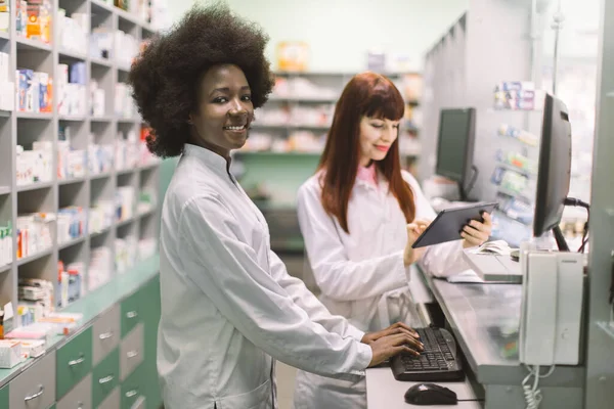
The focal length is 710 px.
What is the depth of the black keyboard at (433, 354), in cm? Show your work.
Opposite edges: (389, 362), (462, 362)
Actual size across the view ≈ 19.9 cm
Apparent size = 462 - 389 = 73 px
Distance = focal length · actual size / apparent size = 710 · 19.9 / 73 = 193.5 cm
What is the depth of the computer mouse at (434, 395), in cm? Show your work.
Opposite edges: (404, 395), (457, 395)
Actual size across the view ≈ 13.0 cm
Apparent size = 457 - 404 = 53 px
Distance = focal length · actual size / apparent size = 710 · 13.0 / 53 = 174.2 cm
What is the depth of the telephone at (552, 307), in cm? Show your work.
Opposite edges: (554, 251), (546, 365)
Actual size across the view ≈ 25.8 cm
Apparent size = √((554 - 546)² + (365 - 251)²) = 114 px
Distance = focal length · actual size / apparent size = 710 · 25.8 / 114 = 160.7 cm
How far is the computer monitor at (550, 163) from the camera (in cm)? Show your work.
Opposite edges: (563, 102), (558, 248)
Actual size across the view ≈ 36.4 cm
Apparent size = √((563 - 558)² + (248 - 102)²) = 146 px
Distance = focal length · actual size / apparent size = 710 · 36.4 / 146 = 177.0 cm
